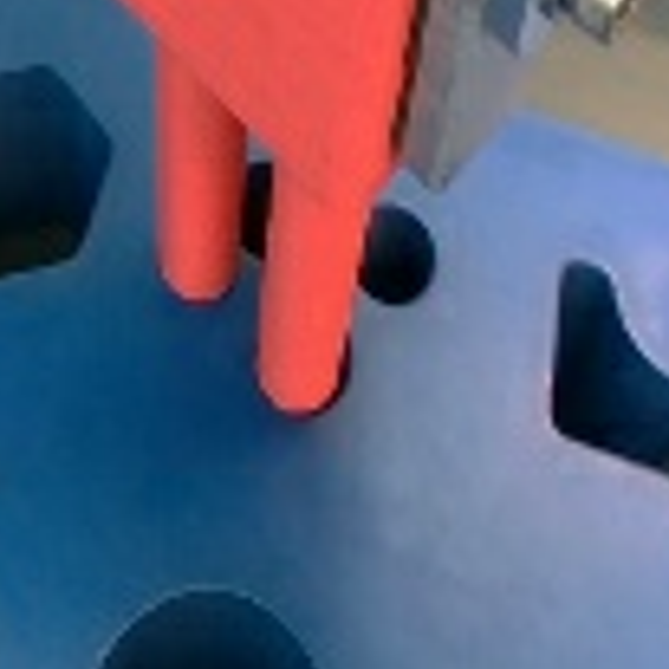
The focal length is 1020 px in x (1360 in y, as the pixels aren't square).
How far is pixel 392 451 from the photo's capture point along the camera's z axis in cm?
19.9

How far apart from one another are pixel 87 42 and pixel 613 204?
12.0 cm

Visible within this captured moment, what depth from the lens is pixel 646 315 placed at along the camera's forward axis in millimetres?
219

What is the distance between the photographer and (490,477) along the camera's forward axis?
20.0cm

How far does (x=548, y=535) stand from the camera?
0.649ft

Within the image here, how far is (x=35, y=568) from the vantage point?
18.1cm

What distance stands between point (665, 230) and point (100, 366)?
12.2 centimetres

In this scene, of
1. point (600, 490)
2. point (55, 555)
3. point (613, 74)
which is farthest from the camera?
point (613, 74)

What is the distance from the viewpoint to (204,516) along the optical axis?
18.9cm

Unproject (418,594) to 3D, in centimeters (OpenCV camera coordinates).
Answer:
(1.4, 3.4, 19.0)

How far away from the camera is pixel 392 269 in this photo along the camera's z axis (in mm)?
232

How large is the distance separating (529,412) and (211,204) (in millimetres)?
70

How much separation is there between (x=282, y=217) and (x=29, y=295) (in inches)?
2.50

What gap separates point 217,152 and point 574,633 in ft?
0.296

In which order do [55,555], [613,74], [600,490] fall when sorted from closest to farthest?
[55,555]
[600,490]
[613,74]

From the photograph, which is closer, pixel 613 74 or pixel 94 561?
pixel 94 561

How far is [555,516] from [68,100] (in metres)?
0.122

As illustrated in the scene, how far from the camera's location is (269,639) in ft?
0.635

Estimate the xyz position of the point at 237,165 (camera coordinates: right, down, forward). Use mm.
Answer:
(-18, -23, 184)

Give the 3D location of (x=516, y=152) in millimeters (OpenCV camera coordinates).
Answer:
(40, -31, 229)

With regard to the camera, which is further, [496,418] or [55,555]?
[496,418]

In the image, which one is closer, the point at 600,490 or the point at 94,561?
the point at 94,561

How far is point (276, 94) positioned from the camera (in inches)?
5.39
